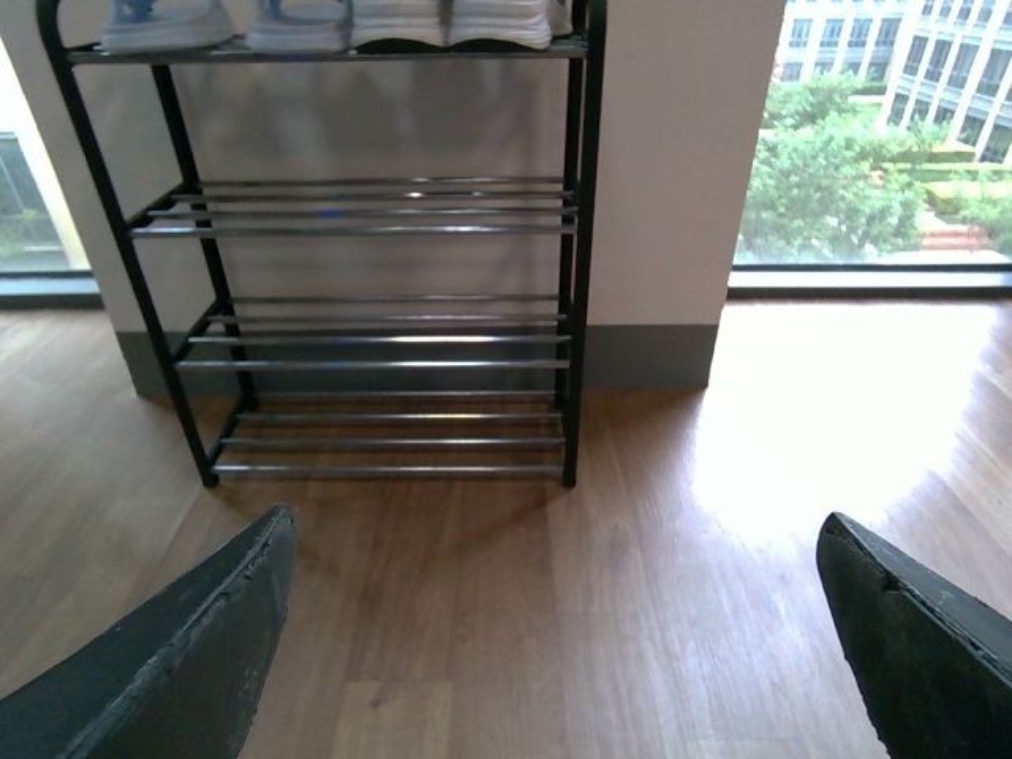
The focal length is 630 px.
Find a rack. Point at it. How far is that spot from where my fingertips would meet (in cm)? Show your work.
Where the fingertips would meet: pixel (555, 528), depth ≈ 10.0 cm
Rack: pixel (468, 404), depth ≈ 101.3 cm
Ahead = object depth − fingertip depth = 101.3 − 10.0 = 91.3 cm
Right of the fingertips ≈ -6.8 cm
Down from the fingertips ≈ 0.5 cm
Distance = √(ahead² + right² + down²) = √(91.3² + (-6.8)² + 0.5²) = 91.6 cm
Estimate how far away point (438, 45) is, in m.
0.542
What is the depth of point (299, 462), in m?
0.881
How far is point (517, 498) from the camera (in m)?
0.826
